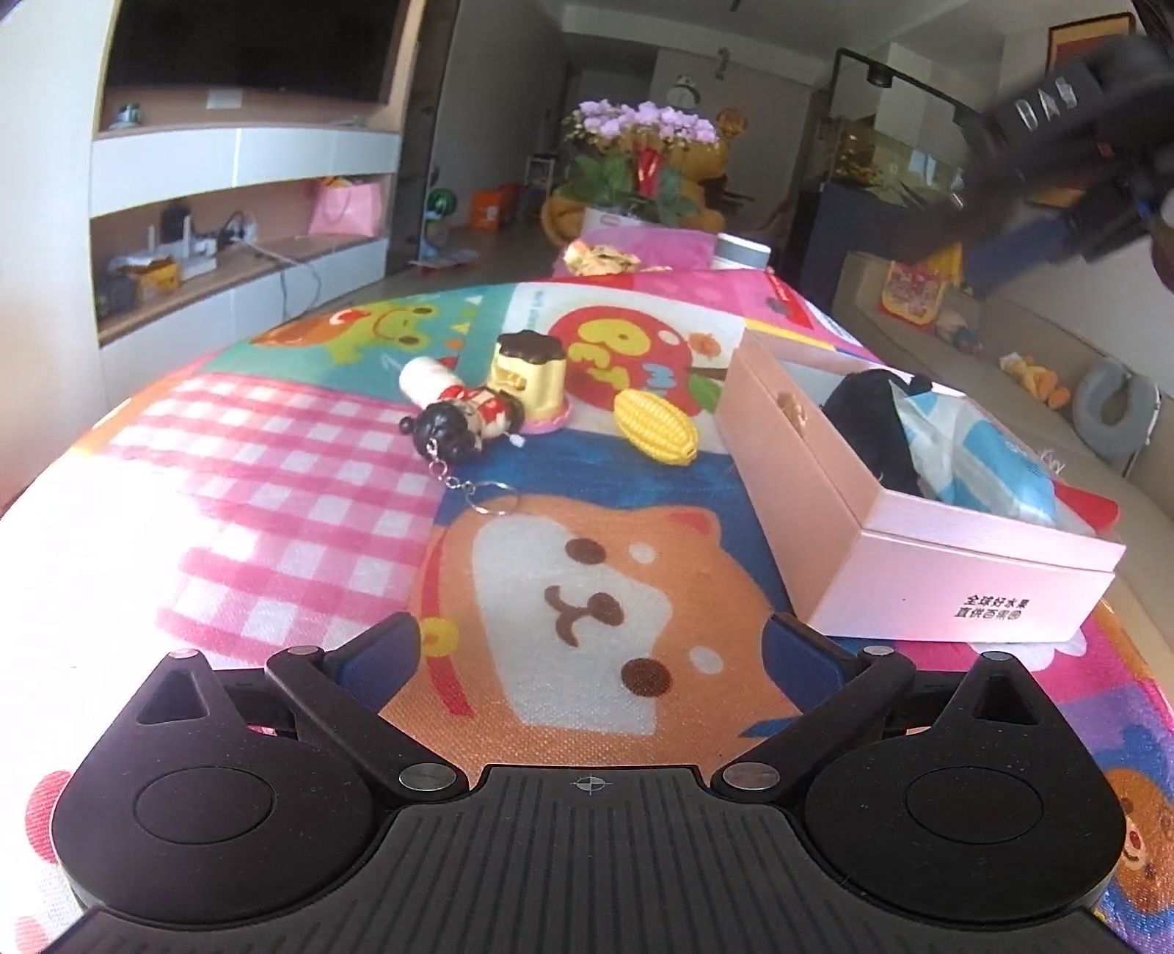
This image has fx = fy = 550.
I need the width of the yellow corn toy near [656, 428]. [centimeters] 3.0 cm
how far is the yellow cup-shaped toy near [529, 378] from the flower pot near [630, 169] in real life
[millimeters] 1260 mm
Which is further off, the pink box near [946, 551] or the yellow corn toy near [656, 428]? the yellow corn toy
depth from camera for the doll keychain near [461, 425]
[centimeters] 24.3 cm
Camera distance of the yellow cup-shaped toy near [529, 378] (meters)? 0.287 m
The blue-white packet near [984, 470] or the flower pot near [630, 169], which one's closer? the blue-white packet
